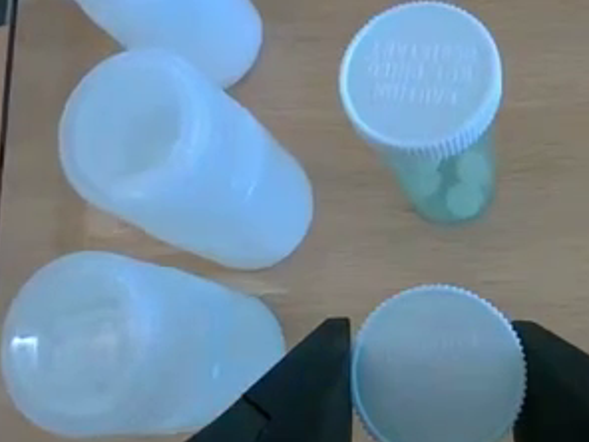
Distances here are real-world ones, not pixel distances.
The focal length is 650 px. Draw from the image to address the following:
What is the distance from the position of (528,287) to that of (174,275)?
8.1cm

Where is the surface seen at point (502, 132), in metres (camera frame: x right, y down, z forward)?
(0.053, -0.022, 0.159)

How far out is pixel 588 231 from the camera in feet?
0.481

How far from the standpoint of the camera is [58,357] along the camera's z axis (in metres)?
0.111

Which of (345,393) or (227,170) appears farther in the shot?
(227,170)

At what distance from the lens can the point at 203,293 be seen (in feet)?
0.437

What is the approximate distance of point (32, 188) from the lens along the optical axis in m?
0.201

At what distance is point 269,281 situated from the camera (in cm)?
16.9

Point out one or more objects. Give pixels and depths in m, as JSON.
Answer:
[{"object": "white-topped bottle", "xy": [436, 379], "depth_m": 0.093}]

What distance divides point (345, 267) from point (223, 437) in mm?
98

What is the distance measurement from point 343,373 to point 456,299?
21mm

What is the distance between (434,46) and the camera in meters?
0.104

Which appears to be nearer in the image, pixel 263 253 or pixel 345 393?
pixel 345 393

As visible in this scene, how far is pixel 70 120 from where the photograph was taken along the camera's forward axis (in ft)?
0.405

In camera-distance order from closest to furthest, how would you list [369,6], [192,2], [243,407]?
[243,407], [192,2], [369,6]

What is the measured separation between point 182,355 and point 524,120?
0.101 meters

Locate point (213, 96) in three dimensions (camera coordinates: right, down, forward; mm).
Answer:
(-14, -23, 121)

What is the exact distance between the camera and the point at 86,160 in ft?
0.395
